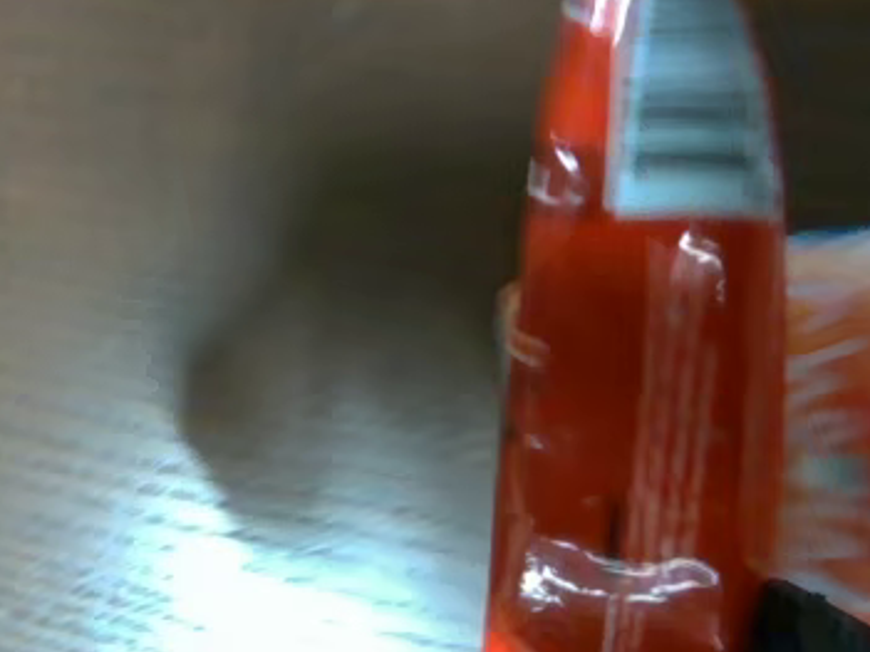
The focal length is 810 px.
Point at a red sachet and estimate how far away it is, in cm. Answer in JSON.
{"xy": [643, 437], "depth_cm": 8.4}
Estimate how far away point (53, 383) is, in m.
0.144
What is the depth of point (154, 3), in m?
0.134
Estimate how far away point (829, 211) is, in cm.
11.8
